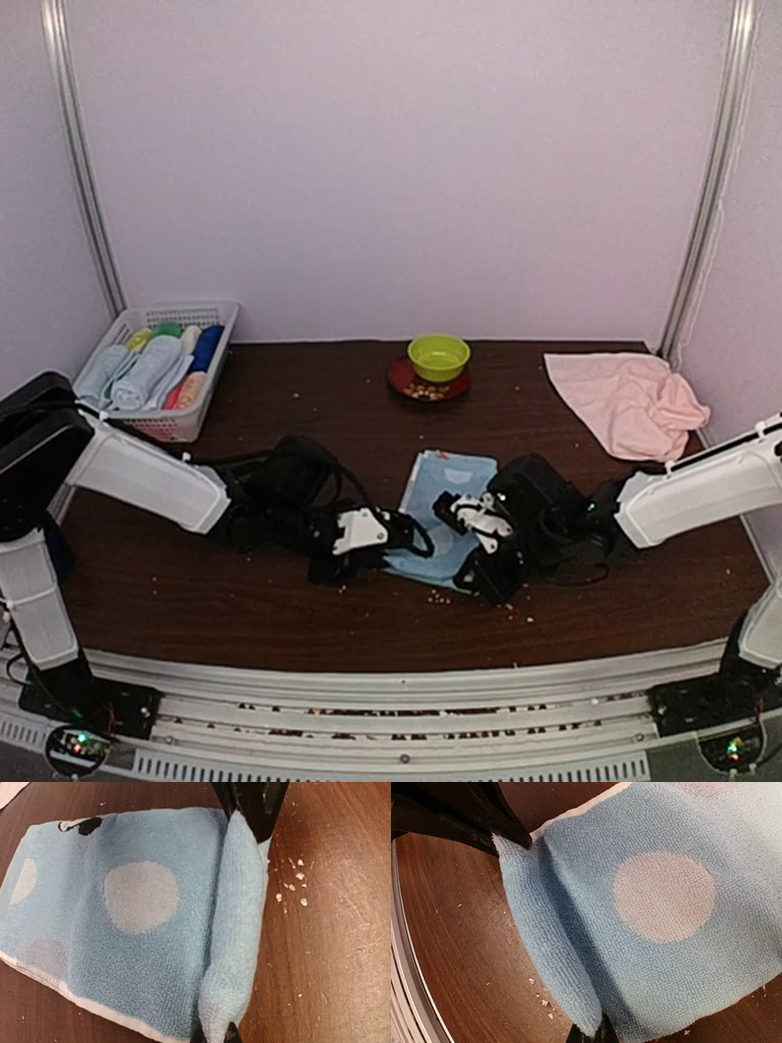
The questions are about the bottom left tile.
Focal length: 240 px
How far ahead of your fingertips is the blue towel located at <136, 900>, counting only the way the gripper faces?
About 54 mm.
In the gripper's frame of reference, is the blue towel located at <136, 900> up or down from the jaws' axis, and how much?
38 mm up.
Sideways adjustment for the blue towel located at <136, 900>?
44 mm left.
